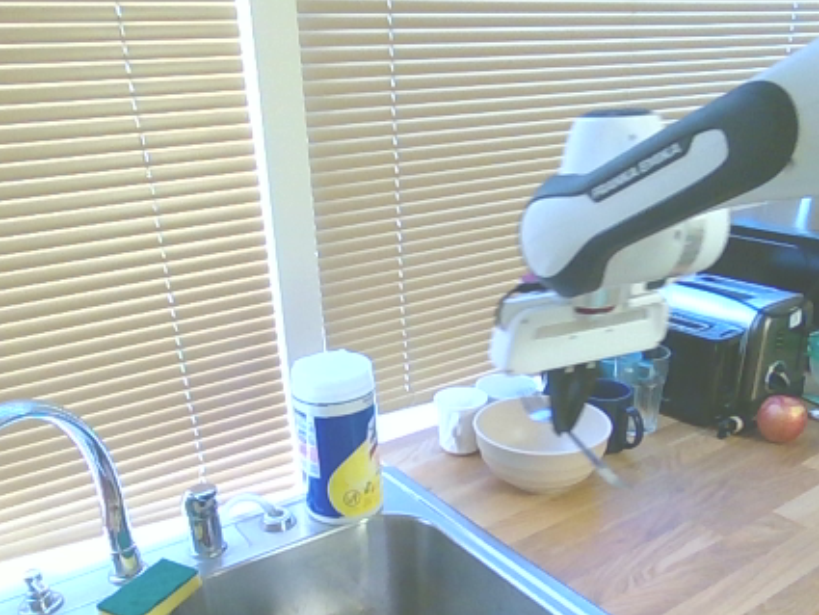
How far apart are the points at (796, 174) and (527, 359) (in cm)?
35.5
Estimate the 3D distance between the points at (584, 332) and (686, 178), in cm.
30.5
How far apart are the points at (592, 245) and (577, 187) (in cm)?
4.8
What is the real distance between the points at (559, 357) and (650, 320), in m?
0.110
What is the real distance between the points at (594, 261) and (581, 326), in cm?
20.4
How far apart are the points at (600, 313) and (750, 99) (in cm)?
32.9
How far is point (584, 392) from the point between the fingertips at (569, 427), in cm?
5.4
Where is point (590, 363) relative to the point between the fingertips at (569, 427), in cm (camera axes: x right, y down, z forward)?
0.9, -7.1, -5.5
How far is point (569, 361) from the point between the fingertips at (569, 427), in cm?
10.6
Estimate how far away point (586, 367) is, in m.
0.829
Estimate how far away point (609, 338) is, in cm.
80.9
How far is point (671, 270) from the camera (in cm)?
64.5
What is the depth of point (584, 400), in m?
0.853
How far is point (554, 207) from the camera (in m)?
0.611
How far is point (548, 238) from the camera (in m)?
0.618
